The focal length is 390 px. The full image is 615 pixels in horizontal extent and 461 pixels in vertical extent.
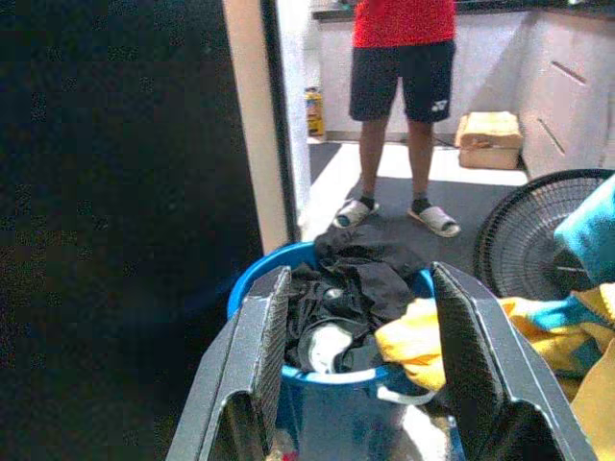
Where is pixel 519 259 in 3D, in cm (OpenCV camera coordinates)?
(38.0, 5.0, 70.8)

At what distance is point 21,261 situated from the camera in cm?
32.2

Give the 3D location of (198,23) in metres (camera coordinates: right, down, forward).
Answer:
(-0.148, -0.277, 0.516)

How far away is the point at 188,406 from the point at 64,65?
37.2cm

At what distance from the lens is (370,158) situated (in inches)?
65.90

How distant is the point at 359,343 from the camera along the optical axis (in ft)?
1.765

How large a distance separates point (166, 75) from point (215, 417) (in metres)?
0.481

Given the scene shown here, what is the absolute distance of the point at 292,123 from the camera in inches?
56.71

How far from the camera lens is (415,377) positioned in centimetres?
42.1

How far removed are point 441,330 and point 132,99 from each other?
420 mm

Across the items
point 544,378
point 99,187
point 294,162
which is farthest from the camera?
point 294,162

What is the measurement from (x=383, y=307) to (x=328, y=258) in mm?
163

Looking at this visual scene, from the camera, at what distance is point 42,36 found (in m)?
0.315

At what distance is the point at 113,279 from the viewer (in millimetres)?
419

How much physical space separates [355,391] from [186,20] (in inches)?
19.65

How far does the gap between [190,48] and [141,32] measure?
0.093m

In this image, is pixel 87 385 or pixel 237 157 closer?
pixel 87 385

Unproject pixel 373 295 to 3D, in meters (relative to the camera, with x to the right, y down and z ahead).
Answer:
(0.093, 0.093, 0.578)

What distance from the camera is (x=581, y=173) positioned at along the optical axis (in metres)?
0.630

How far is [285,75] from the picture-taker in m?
1.337

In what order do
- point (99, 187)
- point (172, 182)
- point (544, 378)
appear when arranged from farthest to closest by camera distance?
point (172, 182), point (99, 187), point (544, 378)

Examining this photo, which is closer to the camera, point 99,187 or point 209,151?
point 99,187

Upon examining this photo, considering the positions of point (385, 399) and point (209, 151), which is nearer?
point (385, 399)
